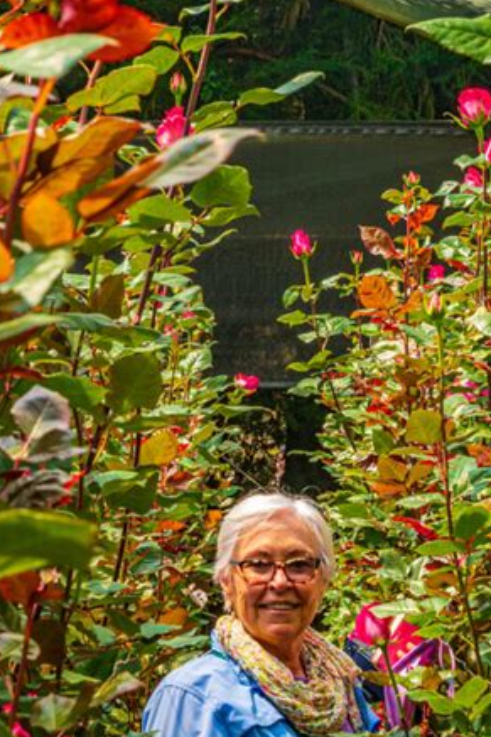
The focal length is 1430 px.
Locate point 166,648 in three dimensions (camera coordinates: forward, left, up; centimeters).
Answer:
(208, 12, -41)

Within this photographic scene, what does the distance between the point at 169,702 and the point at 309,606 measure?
0.36 metres

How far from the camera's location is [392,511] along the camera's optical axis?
2462mm

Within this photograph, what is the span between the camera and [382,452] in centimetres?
193

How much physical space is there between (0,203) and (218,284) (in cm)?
589

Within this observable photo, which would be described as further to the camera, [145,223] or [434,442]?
[434,442]

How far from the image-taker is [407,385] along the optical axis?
227cm

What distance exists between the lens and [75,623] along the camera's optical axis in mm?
1419

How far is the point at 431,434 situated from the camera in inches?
61.5

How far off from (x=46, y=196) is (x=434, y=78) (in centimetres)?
708

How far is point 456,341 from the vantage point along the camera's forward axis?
91.9 inches

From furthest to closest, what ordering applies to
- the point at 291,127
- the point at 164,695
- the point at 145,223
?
the point at 291,127, the point at 164,695, the point at 145,223

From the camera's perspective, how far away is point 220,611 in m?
4.79

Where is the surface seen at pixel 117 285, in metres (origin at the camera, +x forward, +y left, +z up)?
(1.22, 0.11, 0.07)

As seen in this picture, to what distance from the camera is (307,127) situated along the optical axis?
694 centimetres

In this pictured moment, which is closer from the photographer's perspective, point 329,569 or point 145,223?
point 145,223

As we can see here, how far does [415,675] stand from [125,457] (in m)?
0.58

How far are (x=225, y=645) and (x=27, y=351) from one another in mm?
1158

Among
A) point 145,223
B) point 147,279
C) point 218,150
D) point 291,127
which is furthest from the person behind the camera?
point 291,127

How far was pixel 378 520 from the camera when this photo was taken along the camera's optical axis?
7.29 feet

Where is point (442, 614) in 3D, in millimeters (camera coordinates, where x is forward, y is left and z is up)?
(1697, -236, -295)

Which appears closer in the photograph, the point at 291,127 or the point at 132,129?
the point at 132,129

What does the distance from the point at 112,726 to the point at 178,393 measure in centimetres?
150
